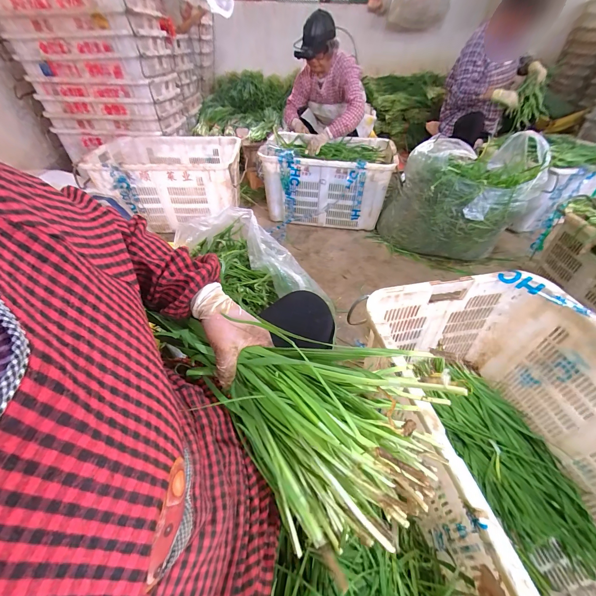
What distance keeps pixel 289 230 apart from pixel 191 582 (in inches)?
57.94

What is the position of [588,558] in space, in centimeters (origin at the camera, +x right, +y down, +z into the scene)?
(58.9, 52.8, 57.2)

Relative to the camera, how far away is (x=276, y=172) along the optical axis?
136.2cm

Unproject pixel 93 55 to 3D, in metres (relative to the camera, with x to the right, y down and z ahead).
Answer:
(-0.931, -1.106, 1.285)

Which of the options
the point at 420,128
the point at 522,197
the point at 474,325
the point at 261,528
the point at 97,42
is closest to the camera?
the point at 261,528

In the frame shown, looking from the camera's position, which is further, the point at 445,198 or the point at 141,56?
the point at 141,56

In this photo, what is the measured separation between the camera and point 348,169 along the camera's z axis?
130.4 centimetres

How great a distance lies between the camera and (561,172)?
1302 millimetres

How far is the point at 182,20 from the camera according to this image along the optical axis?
1618 millimetres

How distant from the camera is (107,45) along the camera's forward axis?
125.7 centimetres

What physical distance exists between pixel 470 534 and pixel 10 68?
233.9 centimetres

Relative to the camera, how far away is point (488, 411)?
29.62 inches

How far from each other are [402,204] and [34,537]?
57.22 inches

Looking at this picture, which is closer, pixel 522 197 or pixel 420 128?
pixel 522 197

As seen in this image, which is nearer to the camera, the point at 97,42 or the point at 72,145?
the point at 97,42

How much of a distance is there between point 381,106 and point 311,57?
1.106 m

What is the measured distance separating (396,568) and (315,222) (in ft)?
4.481

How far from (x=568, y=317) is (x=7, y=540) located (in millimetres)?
886

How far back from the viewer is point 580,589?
551 millimetres

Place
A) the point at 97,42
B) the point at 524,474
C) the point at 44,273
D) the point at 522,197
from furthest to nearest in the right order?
the point at 97,42, the point at 522,197, the point at 524,474, the point at 44,273

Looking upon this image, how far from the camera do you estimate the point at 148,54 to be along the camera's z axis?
1.324 m

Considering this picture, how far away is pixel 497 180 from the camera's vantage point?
1.040 meters

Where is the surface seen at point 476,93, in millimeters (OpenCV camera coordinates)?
(1148, -1313, 1813)
